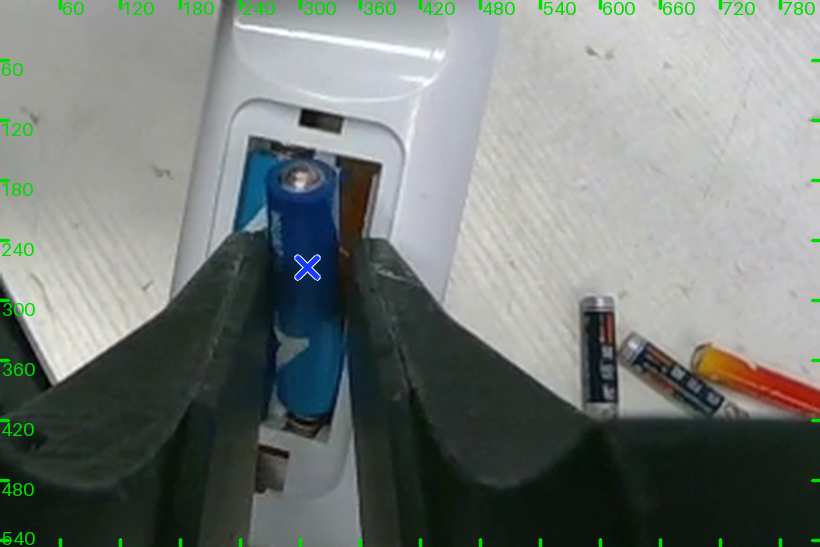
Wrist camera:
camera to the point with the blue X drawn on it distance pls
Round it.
14 cm

